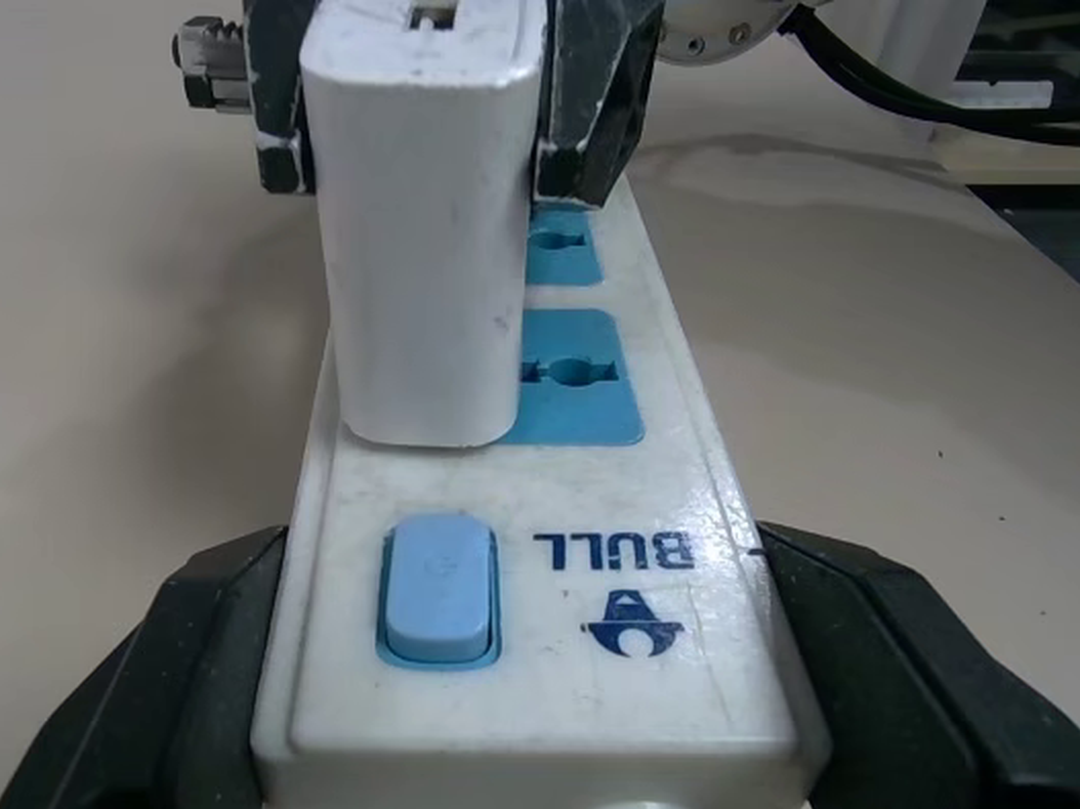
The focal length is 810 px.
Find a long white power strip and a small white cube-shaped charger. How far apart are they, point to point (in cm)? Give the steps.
Long white power strip: pixel (544, 617), depth ~ 8.9 cm
Small white cube-shaped charger: pixel (417, 216), depth ~ 7.9 cm
Gap in the image plane ~ 4.3 cm
Depth gap = 8.9 - 7.9 = 1.0 cm
Total distance = sqrt(gap in the image plane**2 + depth gap**2) = sqrt(4.3**2 + 1.0**2) = 4.4 cm
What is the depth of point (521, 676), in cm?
8.4
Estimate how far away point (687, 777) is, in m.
0.080
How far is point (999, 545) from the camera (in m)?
0.139
